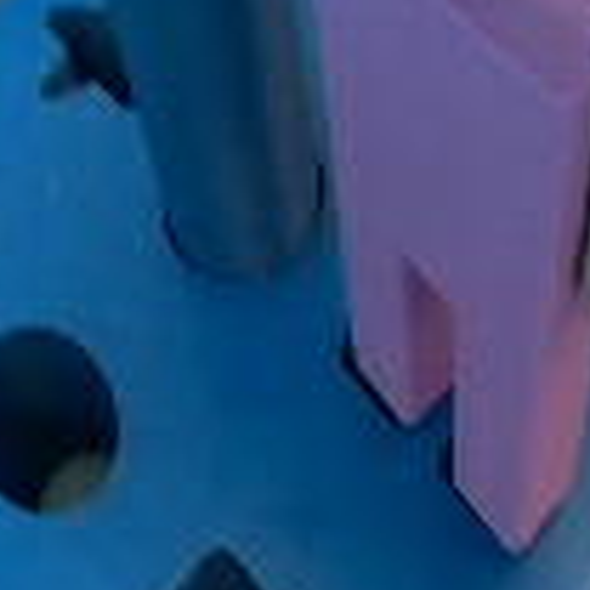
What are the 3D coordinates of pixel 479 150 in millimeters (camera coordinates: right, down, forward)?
(27, -16, 130)

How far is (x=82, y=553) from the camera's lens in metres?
0.204

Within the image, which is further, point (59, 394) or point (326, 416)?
point (59, 394)

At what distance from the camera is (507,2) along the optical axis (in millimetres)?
120

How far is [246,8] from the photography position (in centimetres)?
18.3

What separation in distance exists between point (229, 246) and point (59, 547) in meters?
0.065

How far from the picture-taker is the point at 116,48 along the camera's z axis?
0.976 ft

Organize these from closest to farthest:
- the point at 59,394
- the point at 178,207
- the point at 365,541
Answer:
the point at 365,541 → the point at 178,207 → the point at 59,394

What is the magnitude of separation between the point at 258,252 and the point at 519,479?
8.4 cm

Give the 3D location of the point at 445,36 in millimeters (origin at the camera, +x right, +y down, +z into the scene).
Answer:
(21, -28, 125)

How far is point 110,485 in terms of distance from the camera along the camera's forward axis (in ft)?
0.692

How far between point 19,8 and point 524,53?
0.213 meters

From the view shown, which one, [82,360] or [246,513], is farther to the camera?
[82,360]

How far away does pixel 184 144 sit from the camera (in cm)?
20.3

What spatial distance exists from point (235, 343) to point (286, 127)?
43mm

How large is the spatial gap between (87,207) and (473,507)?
0.122 meters

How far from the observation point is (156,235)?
0.243 m

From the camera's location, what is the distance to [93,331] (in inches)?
9.10

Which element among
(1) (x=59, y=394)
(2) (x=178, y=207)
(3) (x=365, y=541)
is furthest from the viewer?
(1) (x=59, y=394)

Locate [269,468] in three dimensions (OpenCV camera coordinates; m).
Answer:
(-0.005, 0.030, 0.207)

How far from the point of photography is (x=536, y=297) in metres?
0.135

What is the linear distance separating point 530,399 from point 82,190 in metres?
0.145
